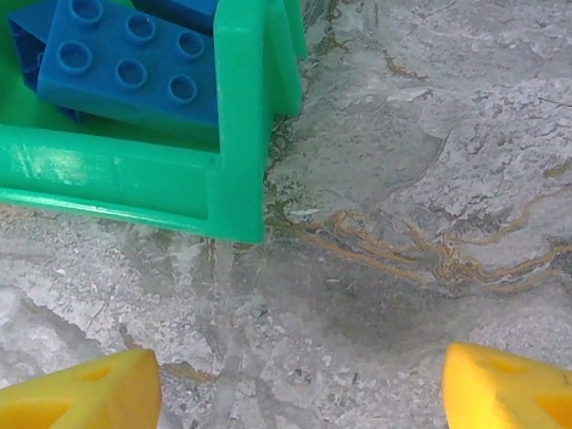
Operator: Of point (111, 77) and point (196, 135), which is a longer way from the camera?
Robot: point (196, 135)
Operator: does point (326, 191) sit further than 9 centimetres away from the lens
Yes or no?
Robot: yes
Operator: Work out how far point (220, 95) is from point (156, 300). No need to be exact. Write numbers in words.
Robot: nine centimetres
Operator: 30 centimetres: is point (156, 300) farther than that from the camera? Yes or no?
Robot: no
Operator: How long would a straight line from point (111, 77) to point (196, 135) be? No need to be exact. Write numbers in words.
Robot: four centimetres
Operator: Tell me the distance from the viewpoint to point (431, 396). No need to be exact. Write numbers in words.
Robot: fifteen centimetres
